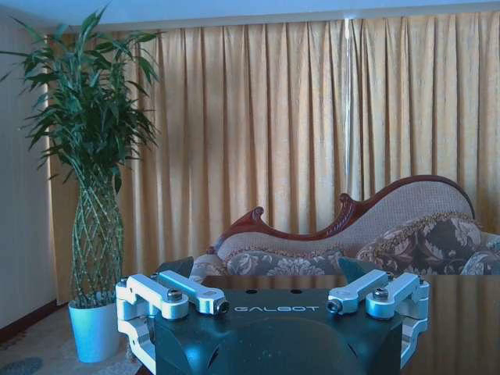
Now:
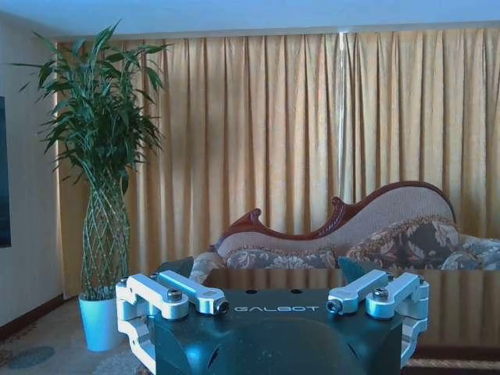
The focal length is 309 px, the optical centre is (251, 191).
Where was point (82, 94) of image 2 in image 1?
[68, 85]
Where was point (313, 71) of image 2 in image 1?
[317, 60]
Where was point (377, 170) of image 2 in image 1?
[387, 165]
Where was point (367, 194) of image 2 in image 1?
[377, 190]
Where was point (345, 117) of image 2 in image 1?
[352, 109]
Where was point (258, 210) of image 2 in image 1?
[261, 209]
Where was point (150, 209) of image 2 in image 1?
[146, 209]
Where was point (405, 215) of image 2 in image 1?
[420, 212]
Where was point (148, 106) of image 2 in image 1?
[142, 99]
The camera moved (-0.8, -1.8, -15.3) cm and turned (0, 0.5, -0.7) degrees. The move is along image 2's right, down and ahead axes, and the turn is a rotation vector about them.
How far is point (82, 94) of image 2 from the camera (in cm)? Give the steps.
Same point in image 1: (68, 85)
Lens distortion: small
Corrected for the turn = (68, 85) rotated by (0, -0.5, 0.7) degrees = (66, 82)
Disparity in x = 66 - 82 = -16 px
Pixels from centre = 66 - 251 = -185 px
Depth = (focal length · move right - pixels from centre · move ahead) / disparity = (309 · (-0.8) - (-185) · (-15.3)) / (-16) = (-247.2 - 2830.5) / (-16) = -3077.7 / (-16) = 192.4 cm
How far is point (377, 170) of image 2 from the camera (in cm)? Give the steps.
Same point in image 1: (387, 165)
Lens distortion: small
Corrected for the turn = (387, 165) rotated by (0, -0.5, 0.7) degrees = (384, 167)
Disparity in x = 384 - 377 = 7 px, too small to triangulate
Depth by eye ≈ 269.9 cm
